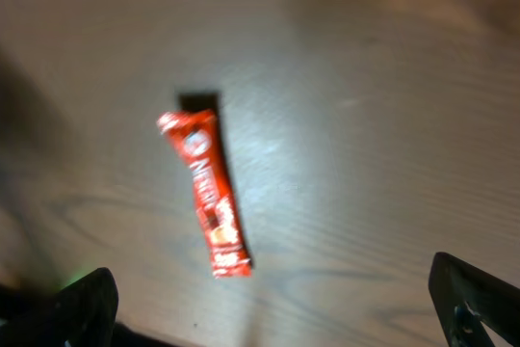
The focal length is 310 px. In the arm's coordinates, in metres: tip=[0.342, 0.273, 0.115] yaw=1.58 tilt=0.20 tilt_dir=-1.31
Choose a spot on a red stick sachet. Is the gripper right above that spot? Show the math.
Red stick sachet: pixel (191, 128)
Going straight down, the gripper lands at: (301, 140)
Gap right in the image ≈ -0.070 m
Gap up in the image ≈ 0.008 m
Image right, in the arm's axes = (cos(yaw), sin(yaw)) = (cos(1.58), sin(1.58)) = (-0.009, 1.000)
Image up, in the arm's axes = (-sin(yaw), cos(yaw)) = (-1.000, -0.009)
Move = gap right · image right + gap up · image up = -0.070 · (-0.009, 1.000) + 0.008 · (-1.000, -0.009) = (-0.007, -0.070) m
Target = tip + move = (0.342, 0.273) + (-0.007, -0.070) = (0.335, 0.203) m
Distance to move = √((-0.007)² + (-0.070)²) = 0.070 m
Lined up (within 0.02 m)? 0.070 ≥ 0.02, so no
